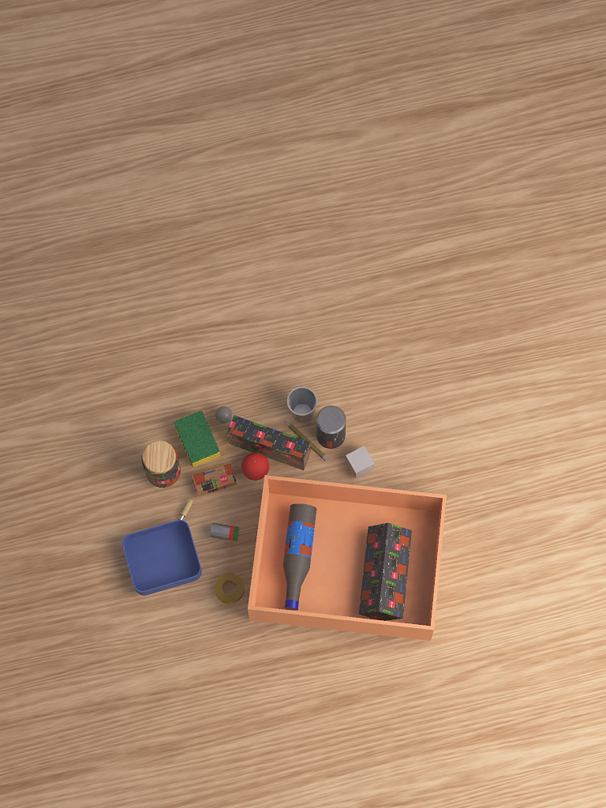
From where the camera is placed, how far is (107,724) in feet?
12.905

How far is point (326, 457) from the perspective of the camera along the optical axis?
13.478 feet

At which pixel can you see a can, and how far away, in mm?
[331, 427], 4013 mm

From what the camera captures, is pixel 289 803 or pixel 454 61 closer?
pixel 289 803

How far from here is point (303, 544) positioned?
3993 millimetres

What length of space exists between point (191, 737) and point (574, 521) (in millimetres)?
974

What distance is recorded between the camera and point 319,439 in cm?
408.8

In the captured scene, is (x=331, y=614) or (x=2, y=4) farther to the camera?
(x=2, y=4)

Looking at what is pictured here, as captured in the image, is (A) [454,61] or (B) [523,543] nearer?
(B) [523,543]

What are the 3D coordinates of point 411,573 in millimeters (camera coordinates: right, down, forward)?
(241, 375, 4030)

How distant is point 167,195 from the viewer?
14.196 ft

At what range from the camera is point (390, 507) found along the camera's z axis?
4078 mm

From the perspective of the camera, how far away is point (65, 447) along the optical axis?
4.131 metres

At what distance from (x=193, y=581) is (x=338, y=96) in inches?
48.97

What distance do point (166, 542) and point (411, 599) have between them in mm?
560

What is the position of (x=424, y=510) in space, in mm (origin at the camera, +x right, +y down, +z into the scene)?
(273, 240, 4075)

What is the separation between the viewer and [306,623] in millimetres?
3965

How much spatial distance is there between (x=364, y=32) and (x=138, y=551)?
4.609ft
